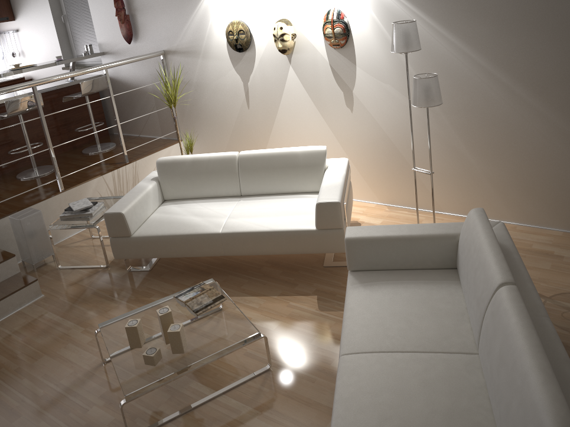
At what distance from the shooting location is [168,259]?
4330 mm

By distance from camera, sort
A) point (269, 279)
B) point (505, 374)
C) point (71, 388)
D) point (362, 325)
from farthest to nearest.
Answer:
1. point (269, 279)
2. point (71, 388)
3. point (362, 325)
4. point (505, 374)

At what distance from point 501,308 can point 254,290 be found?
198 centimetres

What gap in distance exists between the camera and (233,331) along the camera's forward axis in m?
2.95

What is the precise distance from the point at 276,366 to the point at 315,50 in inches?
105

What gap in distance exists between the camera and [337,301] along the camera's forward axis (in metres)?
3.50

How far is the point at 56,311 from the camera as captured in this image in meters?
3.85

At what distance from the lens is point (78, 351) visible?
3400 millimetres

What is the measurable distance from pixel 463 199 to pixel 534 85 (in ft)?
3.55

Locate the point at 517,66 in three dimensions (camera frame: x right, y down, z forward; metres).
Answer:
(1.64, -1.03, 3.54)

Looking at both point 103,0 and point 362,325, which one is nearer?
point 362,325

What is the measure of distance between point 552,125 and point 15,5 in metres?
6.89

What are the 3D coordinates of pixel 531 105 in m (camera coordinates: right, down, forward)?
(1.75, -0.76, 3.60)

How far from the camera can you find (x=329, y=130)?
15.4 feet

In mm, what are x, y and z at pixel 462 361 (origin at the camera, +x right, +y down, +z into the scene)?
(746, 614, 2297)

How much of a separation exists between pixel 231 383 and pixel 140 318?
67 cm

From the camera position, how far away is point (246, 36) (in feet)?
15.5

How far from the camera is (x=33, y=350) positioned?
3476 mm

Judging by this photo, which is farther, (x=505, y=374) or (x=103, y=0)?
(x=103, y=0)

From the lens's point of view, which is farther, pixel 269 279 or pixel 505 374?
pixel 269 279

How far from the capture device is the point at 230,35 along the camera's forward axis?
4.89m

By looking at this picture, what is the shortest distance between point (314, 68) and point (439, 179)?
145 cm

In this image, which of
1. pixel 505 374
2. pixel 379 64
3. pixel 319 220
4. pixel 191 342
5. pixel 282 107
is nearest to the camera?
pixel 505 374
